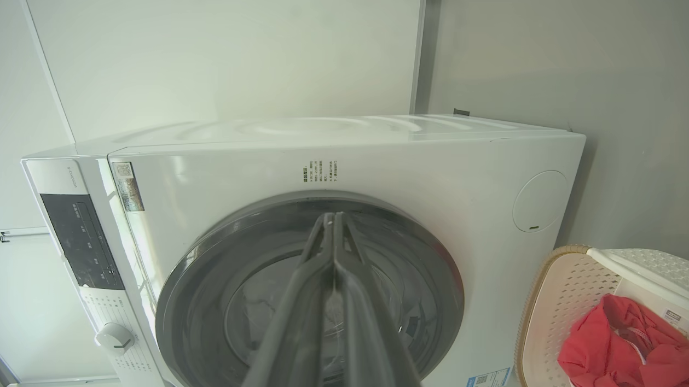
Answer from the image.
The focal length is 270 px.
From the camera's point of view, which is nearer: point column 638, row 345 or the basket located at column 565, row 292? Of point column 638, row 345 and the basket located at column 565, row 292, the lower depth value goes to point column 638, row 345.
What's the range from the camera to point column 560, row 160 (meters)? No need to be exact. The distance between the lens and point column 560, row 160 is 0.44 m.
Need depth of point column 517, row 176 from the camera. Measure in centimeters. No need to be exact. The estimated depth of point column 517, row 176 from the camera is 43 cm.
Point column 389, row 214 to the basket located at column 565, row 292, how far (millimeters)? As the crow flies, point column 389, row 214 to the basket located at column 565, row 292 is 315 mm.
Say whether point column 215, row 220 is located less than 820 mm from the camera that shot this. Yep.
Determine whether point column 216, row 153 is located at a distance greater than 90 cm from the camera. Nope.
